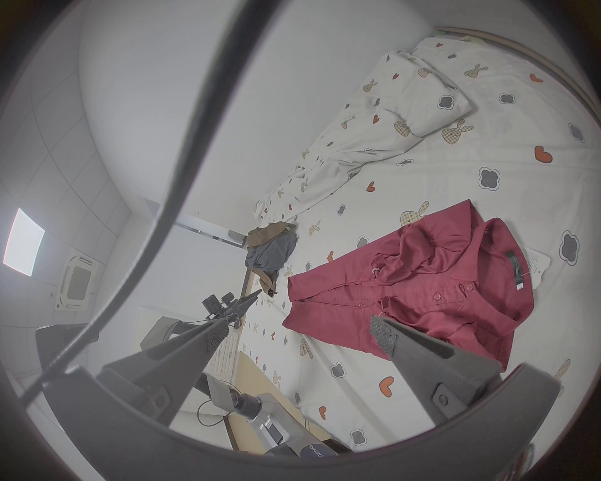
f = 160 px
Measured in 3D, the distance from the spot at pixel (364, 100) to the spot at pixel (163, 312) is 3921 mm.
Between the spot at pixel (221, 215) and the spot at pixel (364, 100), the lens is nearest to the spot at pixel (364, 100).
Along the camera's viewing axis, the spot at pixel (163, 312) is 2355 mm out.
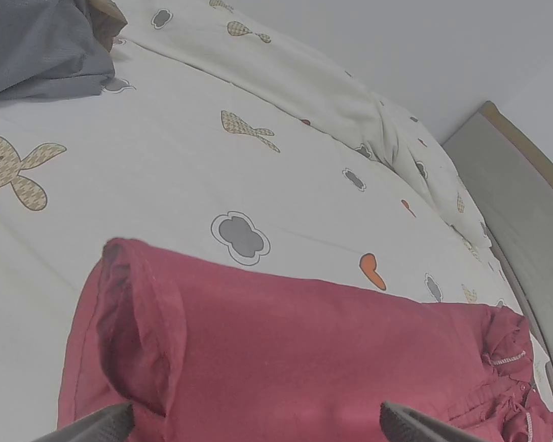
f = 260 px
Measured in 3D, the distance from the spot at pixel (385, 234) to the spot at pixel (139, 78) is 367 mm.
Between the spot at pixel (169, 144) and the spot at pixel (65, 311), the lens is nearest to the spot at pixel (65, 311).
Along the camera's viewing axis, the spot at pixel (362, 175) is 439 mm out.
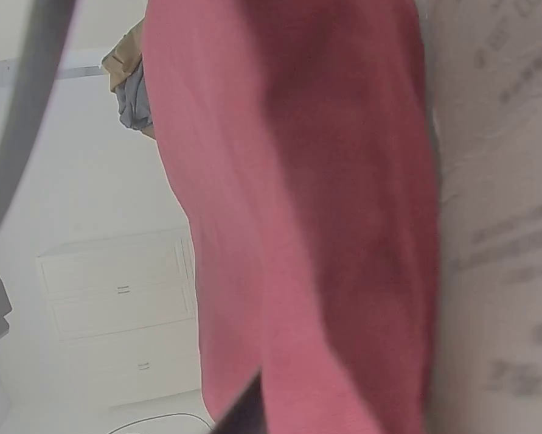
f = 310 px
Measured in 3D, the distance from the spot at pixel (130, 109) to the spot at pixel (188, 301) is 2537 mm.
Between the spot at pixel (130, 109) and the spot at pixel (101, 133), the lens is nearest to the spot at pixel (130, 109).
Along the camera's viewing axis, the spot at pixel (88, 299) is 2747 mm out.
